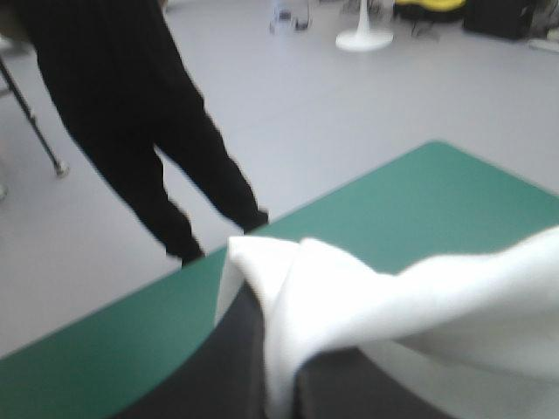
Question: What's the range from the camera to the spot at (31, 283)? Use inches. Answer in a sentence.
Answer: The z-distance from the camera to the spot at (31, 283) is 77.4 in.

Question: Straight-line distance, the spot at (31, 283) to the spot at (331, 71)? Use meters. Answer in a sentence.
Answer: Between the spot at (31, 283) and the spot at (331, 71), the distance is 2.310 m.

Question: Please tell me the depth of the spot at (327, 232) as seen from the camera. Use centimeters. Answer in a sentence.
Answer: Relative to the camera, the spot at (327, 232) sits at a depth of 78.1 cm.

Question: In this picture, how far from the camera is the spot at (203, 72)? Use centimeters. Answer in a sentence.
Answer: The distance between the lens and the spot at (203, 72) is 337.9 cm.

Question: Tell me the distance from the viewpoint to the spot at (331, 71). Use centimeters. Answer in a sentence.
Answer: The range from the camera to the spot at (331, 71) is 315.8 cm.

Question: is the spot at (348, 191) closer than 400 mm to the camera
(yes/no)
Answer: no

